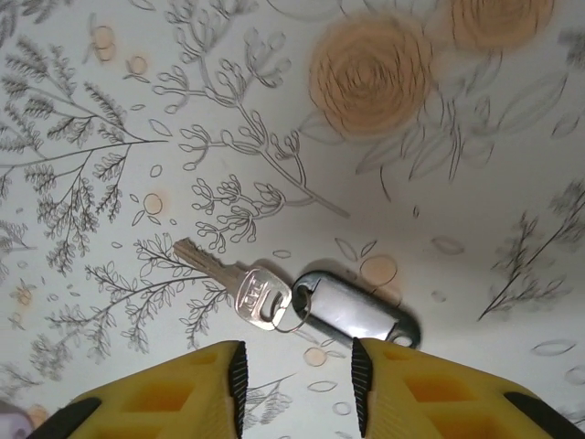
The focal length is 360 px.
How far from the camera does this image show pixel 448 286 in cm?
11.8

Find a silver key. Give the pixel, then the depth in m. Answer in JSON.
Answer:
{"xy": [239, 284], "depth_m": 0.141}

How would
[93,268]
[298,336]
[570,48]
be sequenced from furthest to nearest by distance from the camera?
[93,268] → [298,336] → [570,48]

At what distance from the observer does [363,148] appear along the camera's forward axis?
12.0 centimetres

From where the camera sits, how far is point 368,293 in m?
0.126

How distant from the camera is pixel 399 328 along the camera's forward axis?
0.124 meters

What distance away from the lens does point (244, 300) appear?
14.1 cm

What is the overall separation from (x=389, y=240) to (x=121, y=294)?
0.120 metres

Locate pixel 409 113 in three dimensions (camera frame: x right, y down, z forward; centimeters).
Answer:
(3.6, -3.4, 11.4)

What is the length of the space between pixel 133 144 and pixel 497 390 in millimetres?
145

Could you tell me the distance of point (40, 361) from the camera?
183 mm

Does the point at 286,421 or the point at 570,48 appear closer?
the point at 570,48

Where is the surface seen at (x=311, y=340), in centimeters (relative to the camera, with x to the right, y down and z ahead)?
(0.6, 4.6, 13.6)

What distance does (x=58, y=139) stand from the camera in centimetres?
15.7

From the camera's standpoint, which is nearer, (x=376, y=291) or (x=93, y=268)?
(x=376, y=291)

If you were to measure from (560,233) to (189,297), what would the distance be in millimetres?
135

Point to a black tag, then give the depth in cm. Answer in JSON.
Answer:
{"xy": [357, 313], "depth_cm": 12.6}

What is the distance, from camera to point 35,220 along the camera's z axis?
0.554 ft
